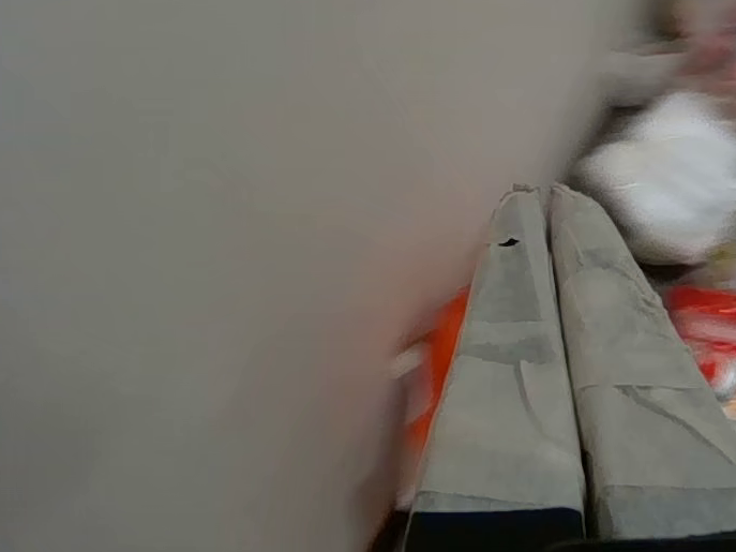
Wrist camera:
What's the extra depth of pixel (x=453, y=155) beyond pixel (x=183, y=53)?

296 mm.

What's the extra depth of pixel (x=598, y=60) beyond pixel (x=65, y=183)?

733 mm.

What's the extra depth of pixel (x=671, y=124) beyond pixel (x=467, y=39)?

377 mm.

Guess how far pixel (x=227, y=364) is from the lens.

427 mm.

